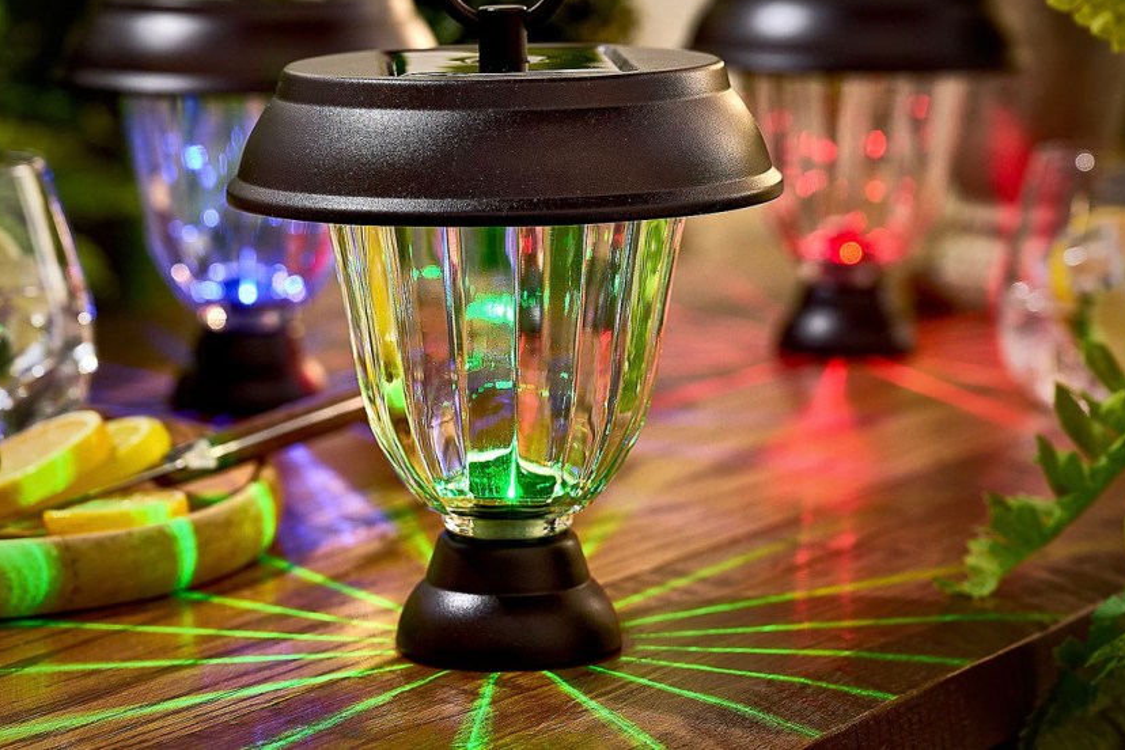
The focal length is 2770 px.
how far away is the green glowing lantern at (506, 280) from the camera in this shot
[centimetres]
75.8 centimetres.
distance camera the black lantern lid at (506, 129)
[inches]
28.3 inches.
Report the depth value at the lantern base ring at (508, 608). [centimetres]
78.5 centimetres.
